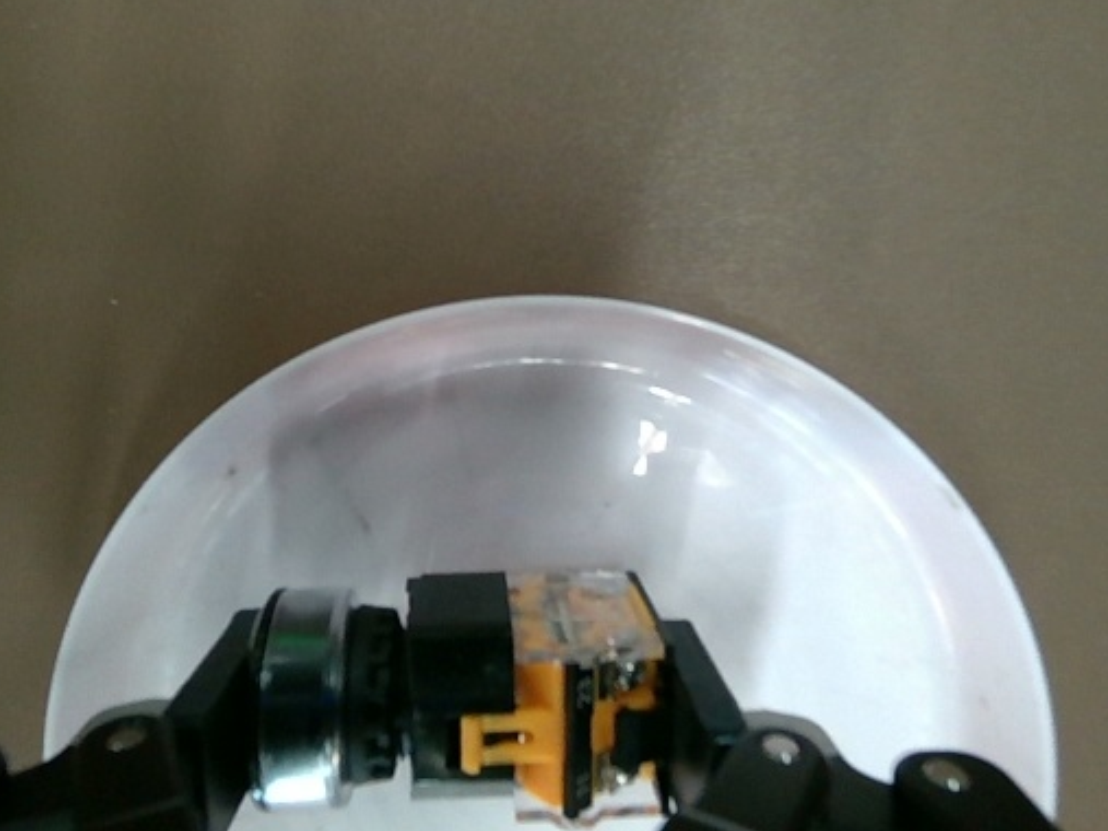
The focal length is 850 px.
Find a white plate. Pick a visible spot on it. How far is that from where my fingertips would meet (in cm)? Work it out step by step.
Where the fingertips would meet: at (474, 652), depth ≈ 16.4 cm
White plate: at (512, 429), depth ≈ 15.9 cm
Forward = object depth − fingertip depth = 15.9 − 16.4 = -0.5 cm
Right of the fingertips ≈ 0.8 cm
Down from the fingertips ≈ -4.4 cm
Distance = √(forward² + right² + down²) = √((-0.5)² + 0.8² + (-4.4)²) = 4.5 cm
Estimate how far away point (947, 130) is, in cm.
16.0
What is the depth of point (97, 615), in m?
0.157
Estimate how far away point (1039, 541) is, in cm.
16.8
